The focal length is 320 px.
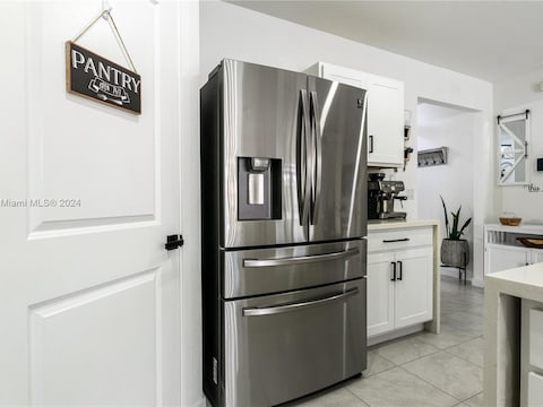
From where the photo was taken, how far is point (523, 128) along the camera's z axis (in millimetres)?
3814

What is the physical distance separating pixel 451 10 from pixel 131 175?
2756 mm

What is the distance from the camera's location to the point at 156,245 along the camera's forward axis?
1403 millimetres

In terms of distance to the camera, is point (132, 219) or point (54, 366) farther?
point (132, 219)

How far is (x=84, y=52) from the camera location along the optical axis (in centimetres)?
110

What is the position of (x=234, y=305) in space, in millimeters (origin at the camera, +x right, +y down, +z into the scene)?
(-177, 509, 1631)

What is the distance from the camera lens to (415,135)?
345cm

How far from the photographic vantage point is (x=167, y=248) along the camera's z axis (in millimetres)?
1441

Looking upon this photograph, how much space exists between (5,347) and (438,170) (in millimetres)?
5272

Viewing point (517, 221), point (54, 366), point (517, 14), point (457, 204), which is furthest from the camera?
point (457, 204)

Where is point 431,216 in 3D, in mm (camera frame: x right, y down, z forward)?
(2598, 211, 5048)

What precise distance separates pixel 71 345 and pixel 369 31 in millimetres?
3106

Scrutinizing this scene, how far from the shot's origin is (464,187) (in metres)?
4.49

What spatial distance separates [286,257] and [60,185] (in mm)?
1050

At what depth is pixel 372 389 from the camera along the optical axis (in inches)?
75.6

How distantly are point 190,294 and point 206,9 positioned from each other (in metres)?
2.09

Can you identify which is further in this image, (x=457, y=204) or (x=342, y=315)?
(x=457, y=204)

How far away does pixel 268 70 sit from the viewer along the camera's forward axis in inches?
66.2

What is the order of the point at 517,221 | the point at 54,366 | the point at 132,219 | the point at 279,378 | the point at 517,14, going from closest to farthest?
the point at 54,366, the point at 132,219, the point at 279,378, the point at 517,14, the point at 517,221

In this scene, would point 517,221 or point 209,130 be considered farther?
point 517,221

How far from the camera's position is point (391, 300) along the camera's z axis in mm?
2440

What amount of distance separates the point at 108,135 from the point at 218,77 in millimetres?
692

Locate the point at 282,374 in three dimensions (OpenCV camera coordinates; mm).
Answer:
(62, 912, 1724)
